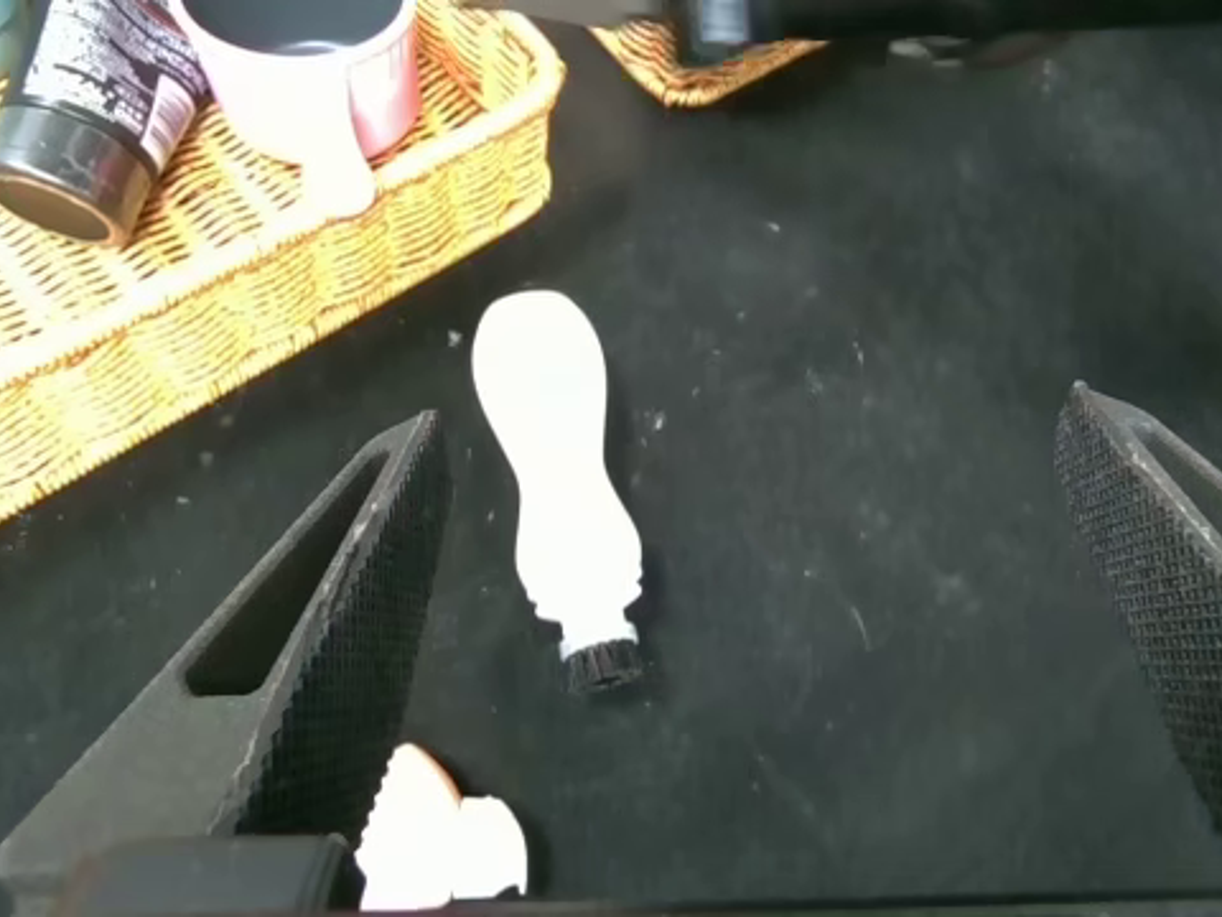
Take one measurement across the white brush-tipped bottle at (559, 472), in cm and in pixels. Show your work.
Physical span: about 14.7 cm
Opposite edges: (524, 294), (602, 687)
Span in the image = sqrt((602 - 524)^2 + (687 - 294)^2) = 401 px
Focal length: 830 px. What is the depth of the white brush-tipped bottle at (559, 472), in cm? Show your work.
Distance from the camera = focal length * physical span / span in the image = 830 * 14.7 / 401 = 30.4 cm
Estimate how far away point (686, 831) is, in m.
0.28
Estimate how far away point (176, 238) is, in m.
0.32
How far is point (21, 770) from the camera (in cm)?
25.2
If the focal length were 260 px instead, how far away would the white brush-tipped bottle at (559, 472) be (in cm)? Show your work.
Distance from the camera = focal length * physical span / span in the image = 260 * 14.7 / 401 = 9.5 cm
